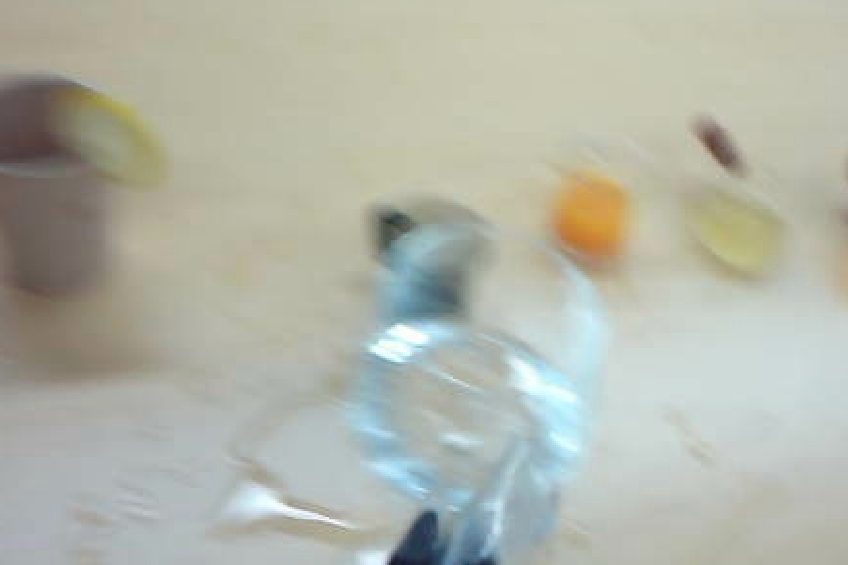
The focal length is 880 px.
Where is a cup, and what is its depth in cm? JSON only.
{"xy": [39, 192], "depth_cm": 40.5}
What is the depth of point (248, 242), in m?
0.514
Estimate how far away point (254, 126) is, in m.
0.588
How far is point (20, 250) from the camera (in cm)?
43.3
